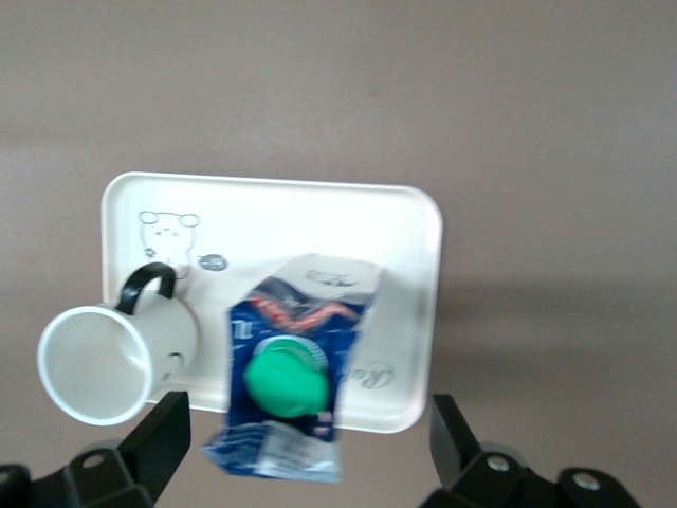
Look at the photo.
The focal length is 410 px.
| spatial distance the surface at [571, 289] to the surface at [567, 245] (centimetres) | 3.8 |
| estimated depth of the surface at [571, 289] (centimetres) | 34.3 |
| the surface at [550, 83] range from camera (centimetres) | 32.7 |
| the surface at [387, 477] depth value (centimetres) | 38.4 |
